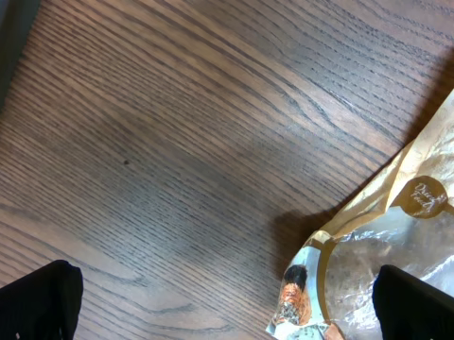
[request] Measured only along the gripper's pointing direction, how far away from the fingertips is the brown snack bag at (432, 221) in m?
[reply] 0.061
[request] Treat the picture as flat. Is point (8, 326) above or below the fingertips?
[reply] below
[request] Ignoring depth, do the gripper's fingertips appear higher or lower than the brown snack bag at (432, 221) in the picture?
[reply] lower
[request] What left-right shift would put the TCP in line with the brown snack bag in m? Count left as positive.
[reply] -0.109
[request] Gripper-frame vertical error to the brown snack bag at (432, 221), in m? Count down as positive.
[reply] 0.022
